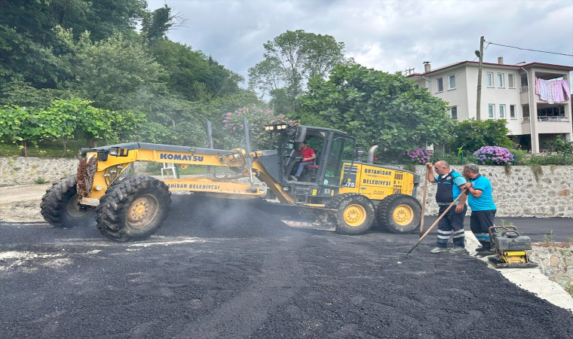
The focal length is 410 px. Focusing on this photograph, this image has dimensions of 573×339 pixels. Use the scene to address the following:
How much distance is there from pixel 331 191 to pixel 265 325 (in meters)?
5.32

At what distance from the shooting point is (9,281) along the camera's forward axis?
450 centimetres

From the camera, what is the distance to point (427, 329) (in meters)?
3.81

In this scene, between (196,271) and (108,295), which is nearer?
(108,295)

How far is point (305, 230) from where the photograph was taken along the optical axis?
340 inches

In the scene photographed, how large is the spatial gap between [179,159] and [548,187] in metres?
13.9

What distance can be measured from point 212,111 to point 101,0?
11940mm

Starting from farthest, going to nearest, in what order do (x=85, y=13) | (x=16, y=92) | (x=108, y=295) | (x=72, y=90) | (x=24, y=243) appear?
(x=85, y=13) > (x=72, y=90) > (x=16, y=92) > (x=24, y=243) > (x=108, y=295)

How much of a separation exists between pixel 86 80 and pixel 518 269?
17623mm

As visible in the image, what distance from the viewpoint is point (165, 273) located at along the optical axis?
491 cm

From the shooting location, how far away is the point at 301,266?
18.2 ft

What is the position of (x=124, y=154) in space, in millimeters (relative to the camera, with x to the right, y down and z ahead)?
(-2582, -247, 6547)

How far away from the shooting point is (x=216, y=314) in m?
3.91

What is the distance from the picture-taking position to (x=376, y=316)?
4012mm

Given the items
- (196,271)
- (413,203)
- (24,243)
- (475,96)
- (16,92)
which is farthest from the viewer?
(475,96)

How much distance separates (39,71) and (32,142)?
10.3 meters

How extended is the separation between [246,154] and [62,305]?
4.37m

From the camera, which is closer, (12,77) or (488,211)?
(488,211)

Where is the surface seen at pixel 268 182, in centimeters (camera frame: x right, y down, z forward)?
(-36, 27, 844)

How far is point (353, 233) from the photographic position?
27.8ft

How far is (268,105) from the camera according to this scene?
1753cm

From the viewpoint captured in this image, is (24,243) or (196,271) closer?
(196,271)

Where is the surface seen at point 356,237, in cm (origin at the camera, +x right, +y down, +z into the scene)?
(142, 137, 826)
